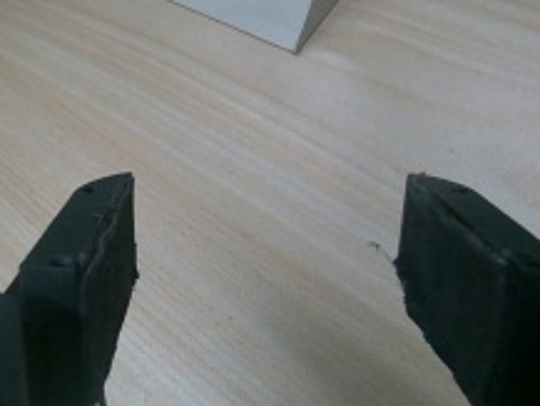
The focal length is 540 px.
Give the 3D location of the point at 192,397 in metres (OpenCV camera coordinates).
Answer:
(-0.022, 0.054, 0.152)

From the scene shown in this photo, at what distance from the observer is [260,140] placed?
0.590 ft

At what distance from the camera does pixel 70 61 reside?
214 millimetres

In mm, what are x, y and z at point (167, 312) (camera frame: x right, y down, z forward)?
(-31, 33, 163)

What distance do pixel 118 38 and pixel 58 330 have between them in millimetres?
168

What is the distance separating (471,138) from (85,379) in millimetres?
132

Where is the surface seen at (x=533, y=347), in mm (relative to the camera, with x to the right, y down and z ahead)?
(33, 18, 73)

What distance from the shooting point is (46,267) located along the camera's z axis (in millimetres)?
69

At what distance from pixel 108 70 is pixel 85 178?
4.7 cm

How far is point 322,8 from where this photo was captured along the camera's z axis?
0.189 meters

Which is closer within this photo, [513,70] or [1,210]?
[513,70]

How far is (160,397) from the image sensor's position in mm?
154

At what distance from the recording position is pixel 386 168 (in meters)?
0.167

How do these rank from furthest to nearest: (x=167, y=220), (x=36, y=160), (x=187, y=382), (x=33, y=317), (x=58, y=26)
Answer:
(x=58, y=26)
(x=36, y=160)
(x=167, y=220)
(x=187, y=382)
(x=33, y=317)

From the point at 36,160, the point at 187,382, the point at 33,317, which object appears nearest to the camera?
the point at 33,317

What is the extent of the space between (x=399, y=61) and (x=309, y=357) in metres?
0.099

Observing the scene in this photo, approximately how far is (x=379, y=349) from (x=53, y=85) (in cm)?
15.8

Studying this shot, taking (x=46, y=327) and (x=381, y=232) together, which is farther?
(x=381, y=232)

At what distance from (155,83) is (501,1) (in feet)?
0.400

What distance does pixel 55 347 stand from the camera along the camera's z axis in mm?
71

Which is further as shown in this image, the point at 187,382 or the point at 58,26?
the point at 58,26

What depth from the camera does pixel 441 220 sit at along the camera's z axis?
0.086m

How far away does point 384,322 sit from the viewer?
15.0 centimetres
